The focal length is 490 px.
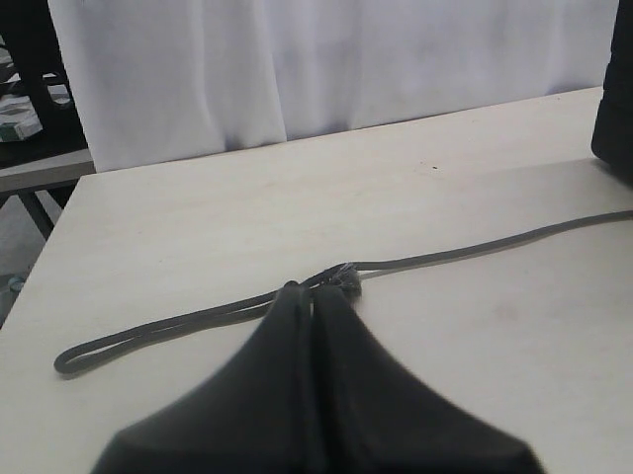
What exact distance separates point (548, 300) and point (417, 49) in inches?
15.78

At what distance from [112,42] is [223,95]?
0.454ft

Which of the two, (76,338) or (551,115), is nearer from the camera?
(76,338)

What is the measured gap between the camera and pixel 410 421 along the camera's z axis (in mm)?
61

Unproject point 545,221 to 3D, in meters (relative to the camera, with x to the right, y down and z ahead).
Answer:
(0.221, 0.006, 0.470)

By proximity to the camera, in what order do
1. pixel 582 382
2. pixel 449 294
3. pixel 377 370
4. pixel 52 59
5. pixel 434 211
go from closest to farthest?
pixel 377 370 < pixel 582 382 < pixel 449 294 < pixel 434 211 < pixel 52 59

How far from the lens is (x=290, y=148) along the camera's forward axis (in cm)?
68.1

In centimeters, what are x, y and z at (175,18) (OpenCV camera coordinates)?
(-15.9, -22.6, 56.2)

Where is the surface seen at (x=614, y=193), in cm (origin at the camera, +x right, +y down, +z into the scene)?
(30.3, -2.2, 49.7)

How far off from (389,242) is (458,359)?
149mm

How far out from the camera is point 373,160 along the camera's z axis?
0.622 metres

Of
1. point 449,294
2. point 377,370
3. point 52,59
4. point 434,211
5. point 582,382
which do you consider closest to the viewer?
point 377,370

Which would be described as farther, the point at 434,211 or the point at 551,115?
the point at 551,115

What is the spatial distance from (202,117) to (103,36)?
0.469 feet

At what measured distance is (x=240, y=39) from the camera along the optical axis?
0.592 meters

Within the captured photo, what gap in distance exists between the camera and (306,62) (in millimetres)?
634

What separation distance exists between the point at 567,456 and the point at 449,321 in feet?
0.387

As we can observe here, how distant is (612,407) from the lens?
30.1 cm

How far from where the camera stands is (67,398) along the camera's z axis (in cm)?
35.0

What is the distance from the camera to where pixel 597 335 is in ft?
1.143

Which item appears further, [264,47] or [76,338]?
[264,47]

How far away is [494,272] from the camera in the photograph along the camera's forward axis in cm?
41.7
